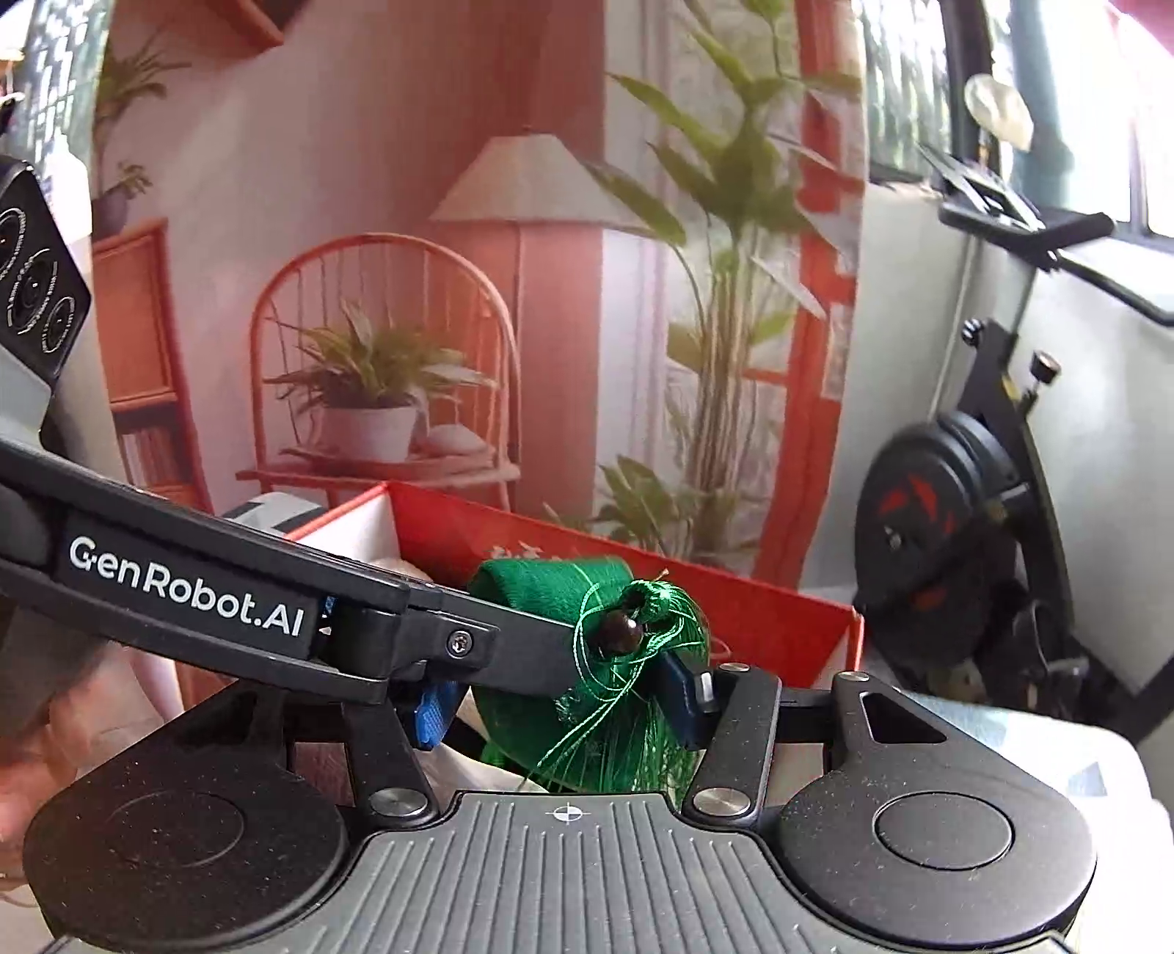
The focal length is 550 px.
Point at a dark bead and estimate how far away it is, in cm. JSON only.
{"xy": [617, 637], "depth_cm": 12.3}
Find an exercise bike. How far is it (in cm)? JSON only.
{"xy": [963, 597], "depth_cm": 75.9}
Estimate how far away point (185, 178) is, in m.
0.575
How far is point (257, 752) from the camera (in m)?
0.063
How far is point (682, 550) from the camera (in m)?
0.891
